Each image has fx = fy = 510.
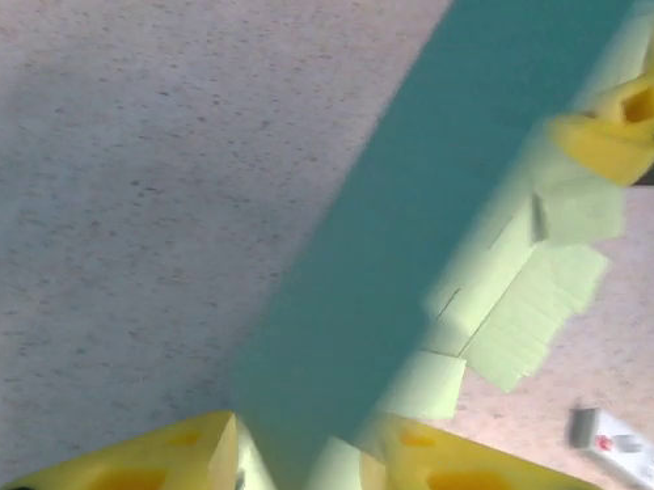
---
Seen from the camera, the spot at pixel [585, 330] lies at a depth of 0.406 m.
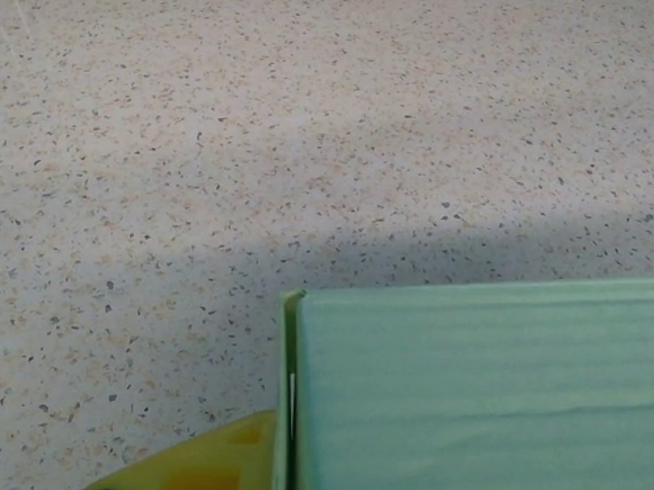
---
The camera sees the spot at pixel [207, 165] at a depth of 0.270 m.
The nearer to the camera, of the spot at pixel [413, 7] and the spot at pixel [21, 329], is the spot at pixel [21, 329].
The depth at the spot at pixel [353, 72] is 0.331 m.
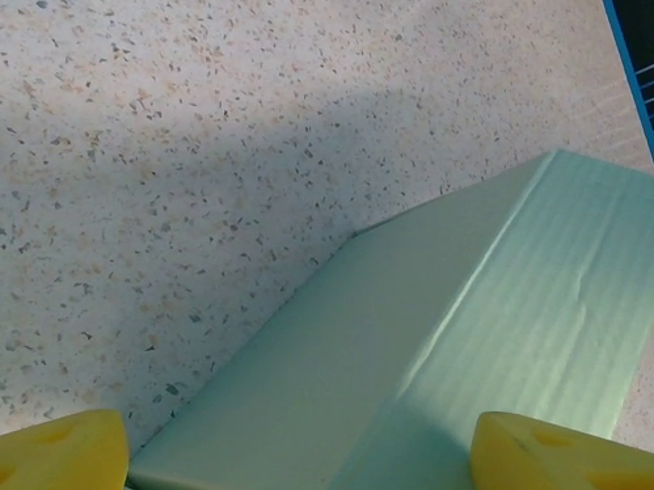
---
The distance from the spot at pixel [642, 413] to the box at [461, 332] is 0.382 m.
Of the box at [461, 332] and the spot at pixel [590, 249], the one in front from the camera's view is the box at [461, 332].
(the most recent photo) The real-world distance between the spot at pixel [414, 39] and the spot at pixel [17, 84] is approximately 0.239 m.
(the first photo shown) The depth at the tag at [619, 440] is 0.352 m.
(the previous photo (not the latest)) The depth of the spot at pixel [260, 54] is 0.334 m.
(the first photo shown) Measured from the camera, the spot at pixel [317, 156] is 0.382 m away.
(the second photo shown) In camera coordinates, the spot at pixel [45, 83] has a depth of 0.296 m.
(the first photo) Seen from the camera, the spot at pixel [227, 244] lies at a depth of 0.322 m.
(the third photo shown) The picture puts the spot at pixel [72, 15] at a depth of 0.181 m.
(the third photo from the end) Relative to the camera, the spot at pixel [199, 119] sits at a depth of 0.356 m.
